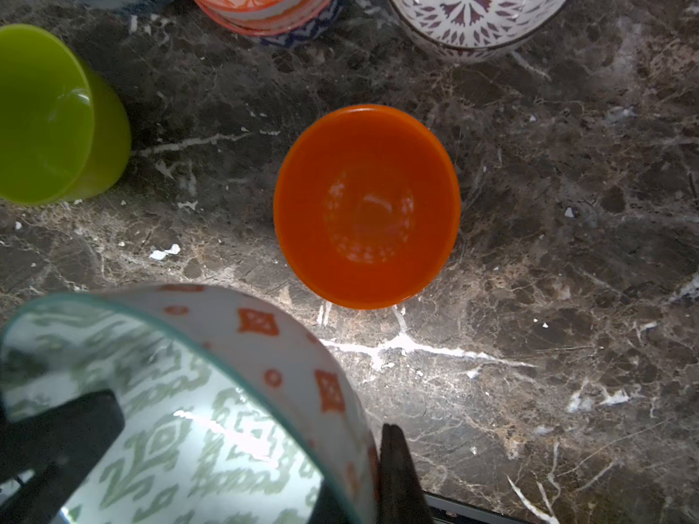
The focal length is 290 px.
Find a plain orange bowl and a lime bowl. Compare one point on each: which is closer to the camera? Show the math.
Plain orange bowl: pixel (366, 207), depth ≈ 21.3 cm
Lime bowl: pixel (38, 114), depth ≈ 24.0 cm
Comparison: 21.3 < 24.0
Closer: plain orange bowl
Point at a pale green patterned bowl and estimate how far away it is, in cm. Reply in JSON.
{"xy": [178, 408], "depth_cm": 11.4}
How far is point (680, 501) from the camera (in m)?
0.22
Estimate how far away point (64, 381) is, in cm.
8.8
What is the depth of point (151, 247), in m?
0.26
